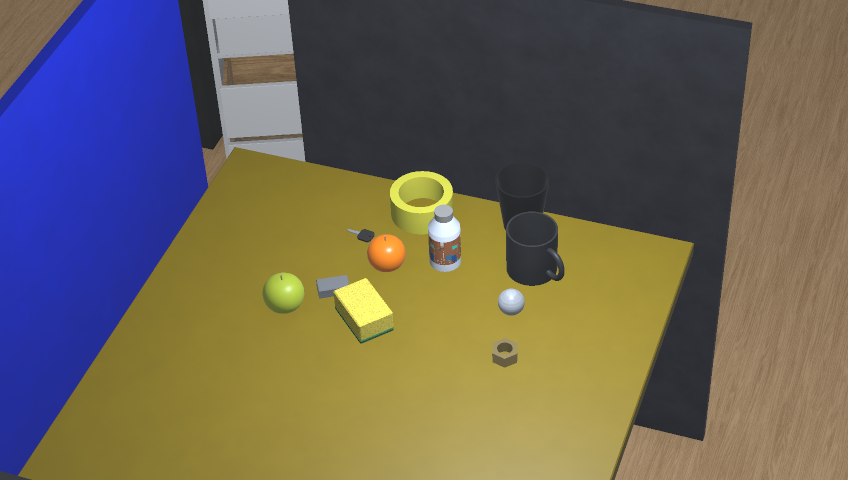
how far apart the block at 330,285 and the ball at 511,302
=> Approximately 0.3 meters.
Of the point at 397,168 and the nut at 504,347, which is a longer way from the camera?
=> The point at 397,168.
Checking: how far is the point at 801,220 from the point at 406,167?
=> Approximately 1.2 meters.
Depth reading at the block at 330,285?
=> Approximately 2.8 meters.
